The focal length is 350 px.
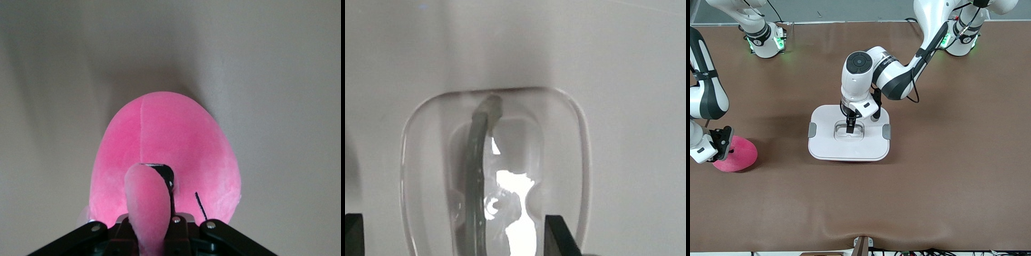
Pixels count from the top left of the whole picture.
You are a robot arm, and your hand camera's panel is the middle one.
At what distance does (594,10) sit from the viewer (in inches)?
6.42

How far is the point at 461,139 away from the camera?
174 mm

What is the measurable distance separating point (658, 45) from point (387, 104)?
13.2cm

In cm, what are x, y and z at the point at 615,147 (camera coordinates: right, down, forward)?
(5.2, 1.0, 19.2)

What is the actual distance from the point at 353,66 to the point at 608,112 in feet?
0.41

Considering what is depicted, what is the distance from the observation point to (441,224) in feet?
0.63

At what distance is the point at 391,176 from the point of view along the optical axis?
17.4 cm

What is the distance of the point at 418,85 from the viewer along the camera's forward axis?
6.29 inches

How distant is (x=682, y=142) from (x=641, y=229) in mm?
55

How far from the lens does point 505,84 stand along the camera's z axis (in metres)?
0.17

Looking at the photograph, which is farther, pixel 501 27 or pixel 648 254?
pixel 648 254

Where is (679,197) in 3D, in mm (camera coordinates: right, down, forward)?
(90, 38, 209)

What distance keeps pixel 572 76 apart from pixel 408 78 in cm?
7.8

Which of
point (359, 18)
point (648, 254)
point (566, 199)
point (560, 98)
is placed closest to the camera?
point (359, 18)

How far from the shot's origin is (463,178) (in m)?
0.18

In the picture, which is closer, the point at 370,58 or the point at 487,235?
the point at 370,58

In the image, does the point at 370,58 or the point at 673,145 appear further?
the point at 673,145

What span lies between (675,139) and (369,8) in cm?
16.6

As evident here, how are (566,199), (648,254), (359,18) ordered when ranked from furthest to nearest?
(648,254)
(566,199)
(359,18)

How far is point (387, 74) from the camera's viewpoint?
0.508 feet

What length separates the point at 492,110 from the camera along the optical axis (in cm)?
17.0

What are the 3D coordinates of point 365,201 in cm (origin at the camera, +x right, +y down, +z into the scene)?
(-7.7, 3.7, 17.5)

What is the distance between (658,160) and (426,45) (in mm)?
136
